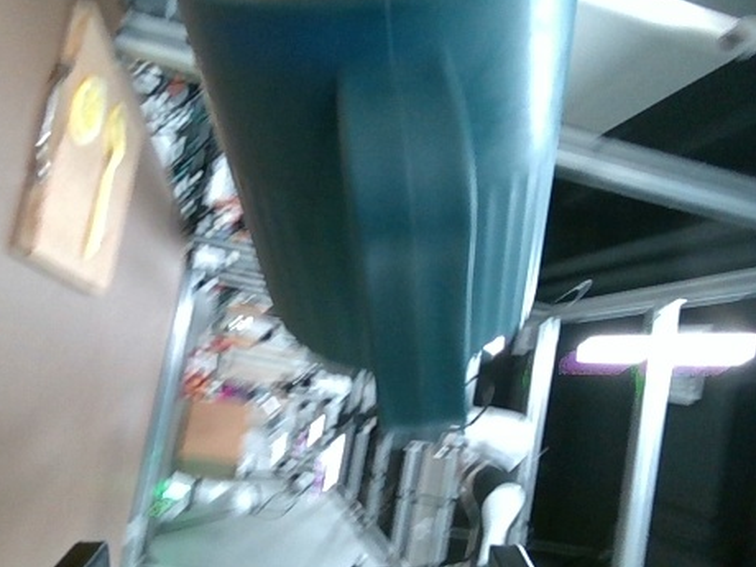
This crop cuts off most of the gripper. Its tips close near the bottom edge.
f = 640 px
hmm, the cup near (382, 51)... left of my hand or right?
right
